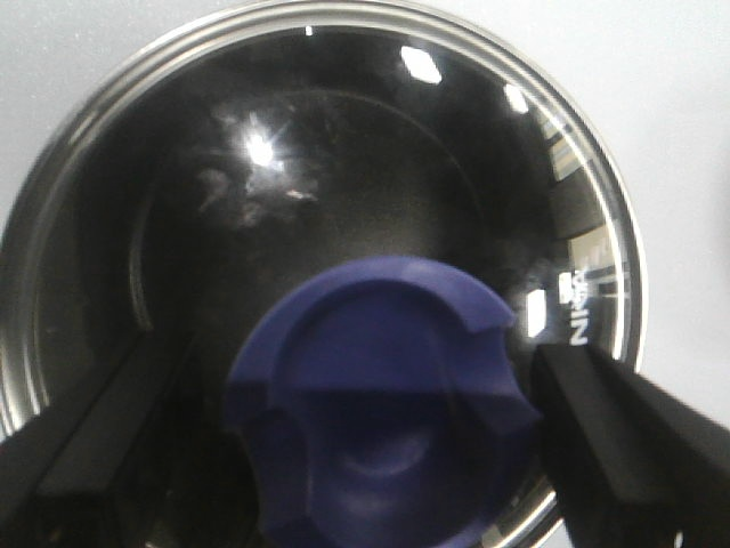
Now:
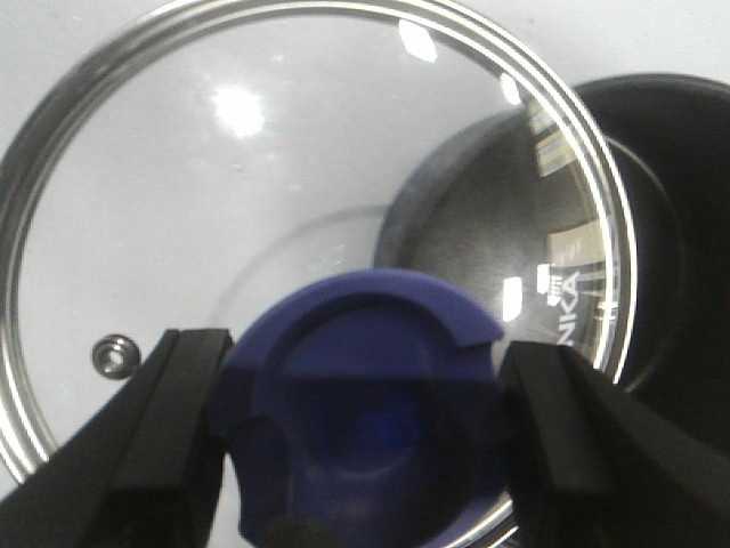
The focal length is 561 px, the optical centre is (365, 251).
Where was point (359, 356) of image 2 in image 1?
moved
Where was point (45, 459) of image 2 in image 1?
out of view
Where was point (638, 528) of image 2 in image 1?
on the gripper
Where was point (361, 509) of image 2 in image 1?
moved
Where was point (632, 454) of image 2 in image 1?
on the gripper
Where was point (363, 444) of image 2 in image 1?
moved
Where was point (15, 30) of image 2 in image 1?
out of view
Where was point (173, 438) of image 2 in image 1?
on the gripper
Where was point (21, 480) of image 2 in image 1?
out of view
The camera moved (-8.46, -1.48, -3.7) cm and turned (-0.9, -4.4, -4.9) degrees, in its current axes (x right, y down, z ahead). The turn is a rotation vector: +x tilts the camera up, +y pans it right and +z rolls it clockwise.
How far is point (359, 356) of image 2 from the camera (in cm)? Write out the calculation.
Same point in image 1: it moved, so can't triangulate
Depth by eye ≈ 9.8 cm
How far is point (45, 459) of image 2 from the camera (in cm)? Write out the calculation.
Same point in image 1: out of view, so can't triangulate
Depth by eye ≈ 15.9 cm
